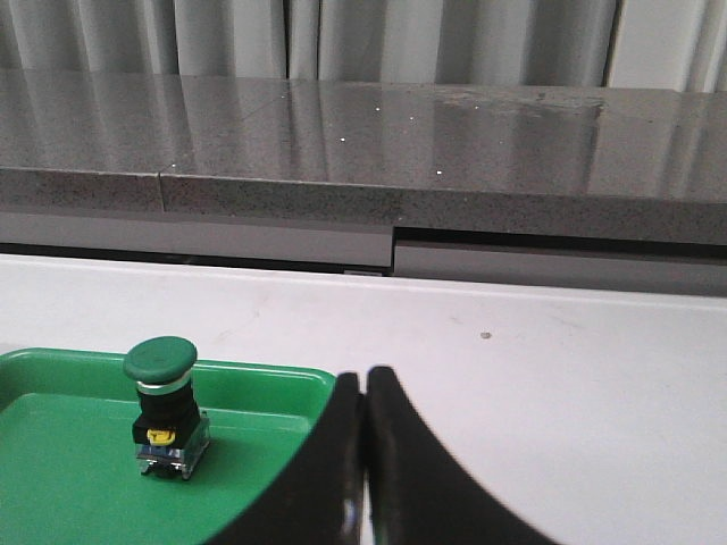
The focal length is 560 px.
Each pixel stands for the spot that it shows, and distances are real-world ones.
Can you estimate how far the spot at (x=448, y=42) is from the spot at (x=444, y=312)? 69.0 cm
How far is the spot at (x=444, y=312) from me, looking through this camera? 49.9 cm
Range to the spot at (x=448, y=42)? 102.2 cm
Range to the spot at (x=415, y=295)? 52.5 cm
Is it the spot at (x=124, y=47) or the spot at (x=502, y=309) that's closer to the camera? the spot at (x=502, y=309)
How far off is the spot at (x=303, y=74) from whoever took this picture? 106.2 cm
